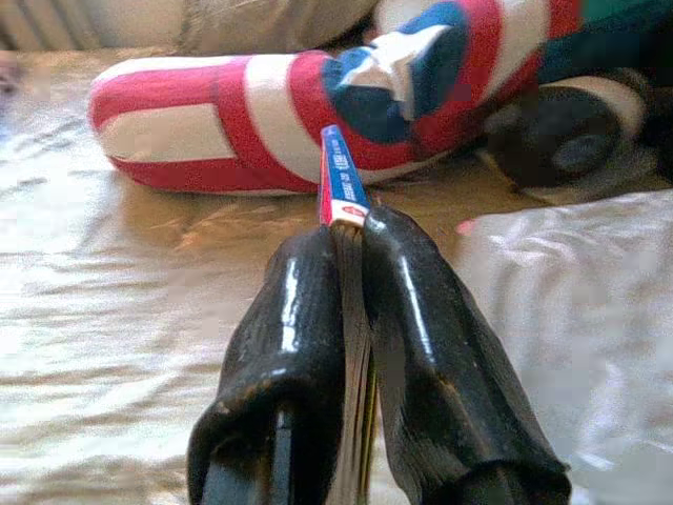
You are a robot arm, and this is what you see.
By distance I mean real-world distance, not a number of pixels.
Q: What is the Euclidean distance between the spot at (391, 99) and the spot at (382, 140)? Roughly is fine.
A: 6 cm.
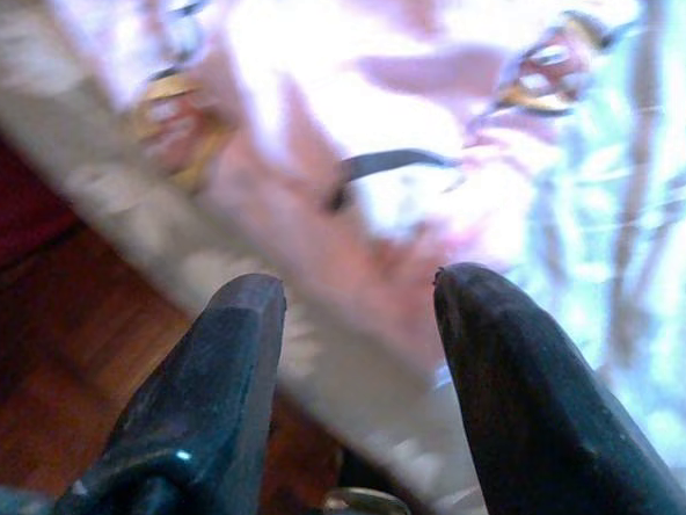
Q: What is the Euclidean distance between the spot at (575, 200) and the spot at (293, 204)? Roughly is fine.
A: 16 cm.
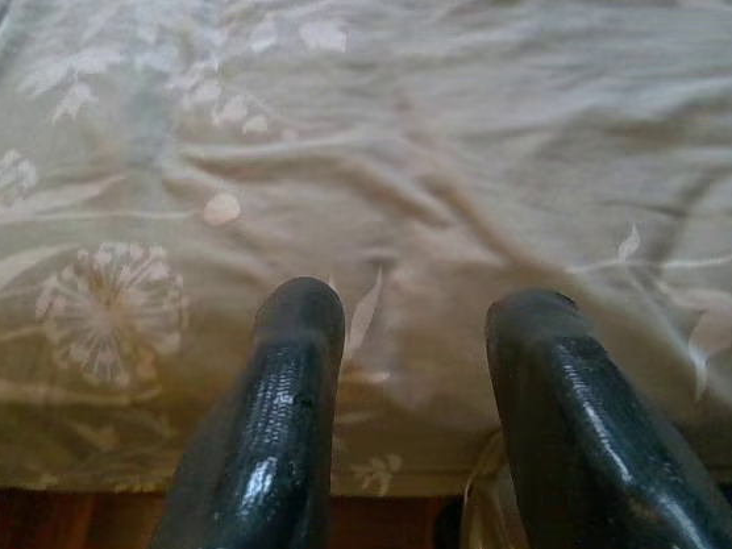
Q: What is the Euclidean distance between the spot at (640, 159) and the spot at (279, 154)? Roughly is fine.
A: 21 cm.
